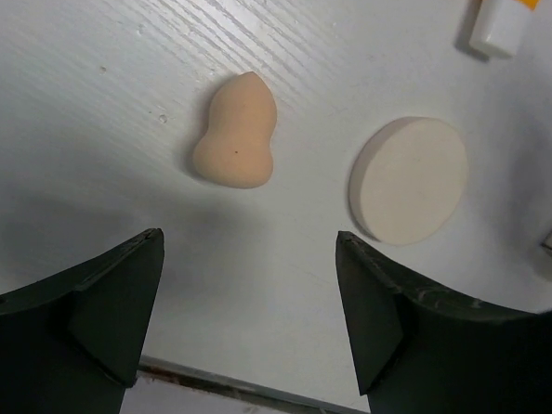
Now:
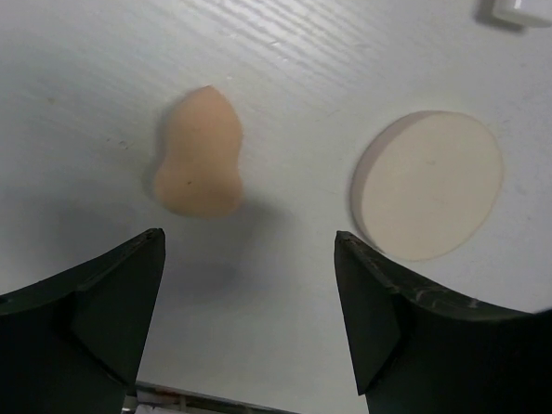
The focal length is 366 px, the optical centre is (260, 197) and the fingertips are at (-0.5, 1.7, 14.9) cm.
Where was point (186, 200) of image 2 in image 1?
[231, 168]
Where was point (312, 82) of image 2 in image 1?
[329, 81]
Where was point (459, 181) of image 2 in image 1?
[437, 178]
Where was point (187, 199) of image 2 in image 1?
[232, 167]
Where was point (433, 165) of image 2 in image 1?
[418, 162]
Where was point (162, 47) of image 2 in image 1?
[212, 33]
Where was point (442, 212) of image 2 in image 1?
[423, 203]
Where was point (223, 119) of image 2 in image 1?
[264, 101]
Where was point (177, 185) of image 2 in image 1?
[224, 153]
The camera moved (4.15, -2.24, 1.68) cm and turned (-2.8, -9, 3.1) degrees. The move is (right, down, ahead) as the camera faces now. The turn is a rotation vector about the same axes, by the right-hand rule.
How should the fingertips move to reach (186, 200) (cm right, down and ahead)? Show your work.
Match in image 1: (231, 168)
Lens distortion: small
With the camera's turn undone = (231, 168) rotated by (2.8, 9, -3.1) degrees = (287, 150)
Disparity in x = 287 - 186 = 101 px
Pixels from centre = 287 - 260 = 27 px
Depth = (focal length * move right - pixels from centre * move ahead) / disparity = (366 * 4.15 - 27 * 1.68) / 101 = (1518.9 - 45.36) / 101 = 1473.54 / 101 = 14.6 cm
Right of the camera = (x - centre x) * depth / focal length = (186 - 260) * 14.6 / 366 = -3.0 cm
Down from the camera = (y - centre y) * depth / focal length = (200 - 197) * 14.6 / 366 = 0.1 cm
From the fingertips = (right, down, depth) - fingertips = (-3.0, 0.1, 14.6) - (-0.5, 1.7, 14.9) = (-2.5, -1.6, -0.3) cm
Would the fingertips close on that exact spot? maybe
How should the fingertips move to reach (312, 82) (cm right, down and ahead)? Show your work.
Match in image 1: (329, 81)
Lens distortion: small
With the camera's turn undone = (329, 81) rotated by (2.8, 9, -3.1) degrees = (385, 50)
Disparity in x = 385 - 312 = 73 px
Pixels from centre = 385 - 260 = 125 px
Depth = (focal length * move right - pixels from centre * move ahead) / disparity = (366 * 4.15 - 125 * 1.68) / 73 = (1518.9 - 210) / 73 = 1308.9 / 73 = 17.9 cm
Right of the camera = (x - centre x) * depth / focal length = (312 - 260) * 17.9 / 366 = 2.5 cm
Down from the camera = (y - centre y) * depth / focal length = (82 - 197) * 17.9 / 366 = -5.6 cm
From the fingertips = (right, down, depth) - fingertips = (2.5, -5.6, 17.9) - (-0.5, 1.7, 14.9) = (3.0, -7.3, 3.0) cm
Would the fingertips close on that exact spot? no
